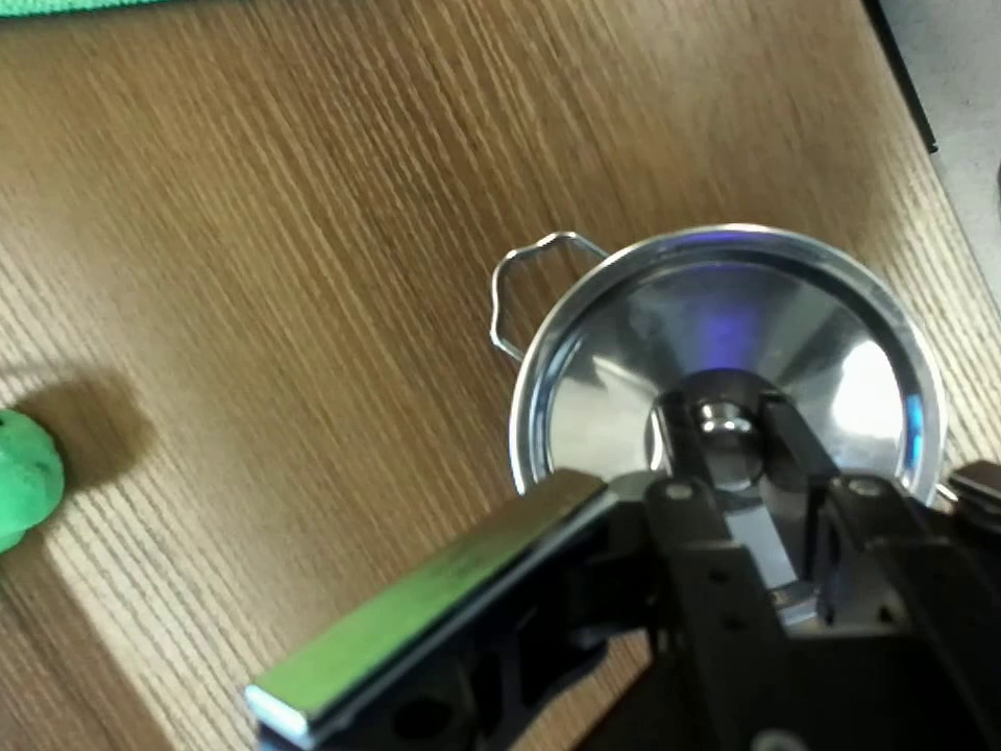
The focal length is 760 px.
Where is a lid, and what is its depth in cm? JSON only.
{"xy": [735, 295], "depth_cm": 18.5}
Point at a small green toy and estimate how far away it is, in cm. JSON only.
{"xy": [3, 476], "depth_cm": 20.8}
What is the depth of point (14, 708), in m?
0.250
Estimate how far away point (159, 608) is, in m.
0.243
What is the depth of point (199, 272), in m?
0.224
